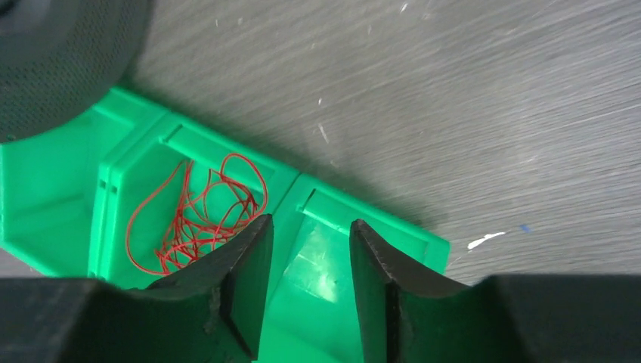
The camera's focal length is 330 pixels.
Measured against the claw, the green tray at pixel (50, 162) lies left.
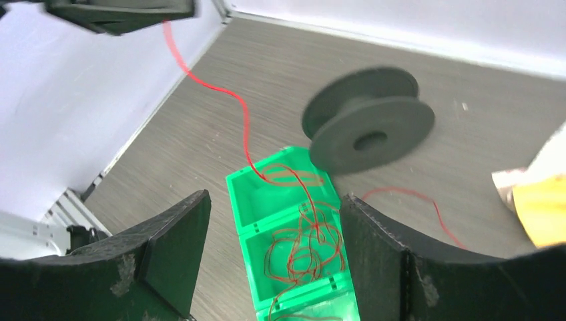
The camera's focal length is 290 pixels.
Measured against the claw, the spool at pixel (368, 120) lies right.
